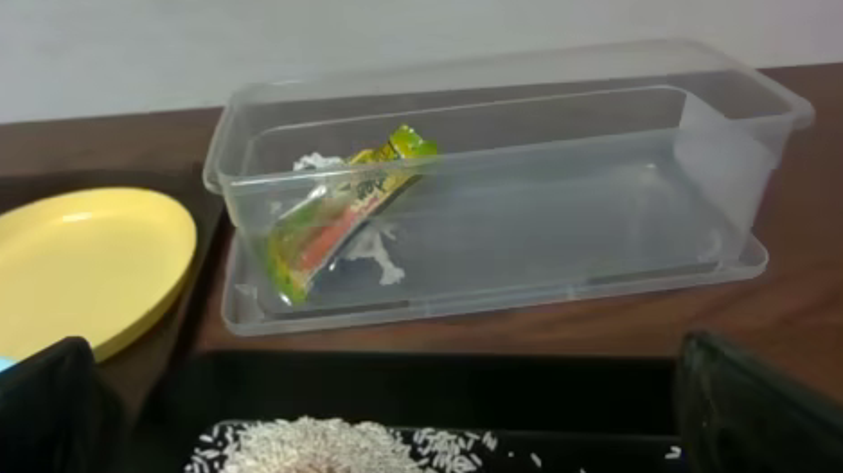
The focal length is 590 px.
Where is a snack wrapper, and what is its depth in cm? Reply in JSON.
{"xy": [317, 227], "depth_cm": 33.4}
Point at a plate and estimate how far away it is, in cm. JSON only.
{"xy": [69, 267], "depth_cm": 39.8}
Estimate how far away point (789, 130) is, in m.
0.300
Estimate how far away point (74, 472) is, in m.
0.092
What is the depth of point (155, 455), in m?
0.254
